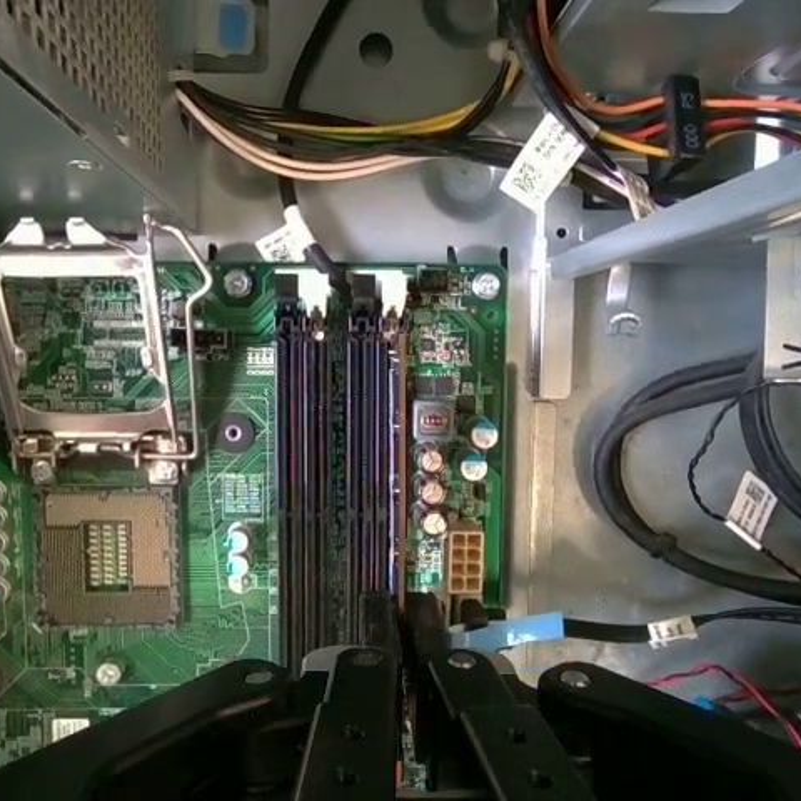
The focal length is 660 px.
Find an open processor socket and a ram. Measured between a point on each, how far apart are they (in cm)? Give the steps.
Open processor socket: at (109, 558), depth ≈ 19.6 cm
Ram: at (399, 483), depth ≈ 18.8 cm
Difference across the image ≈ 8.9 cm
Depth difference = 19.6 - 18.8 = 0.8 cm
Total distance = √(difference across the image² + depth difference²) = √(8.9² + 0.8²) = 8.9 cm
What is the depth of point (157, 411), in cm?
18.7
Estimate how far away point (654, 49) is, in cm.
15.5
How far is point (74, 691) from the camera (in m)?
0.199
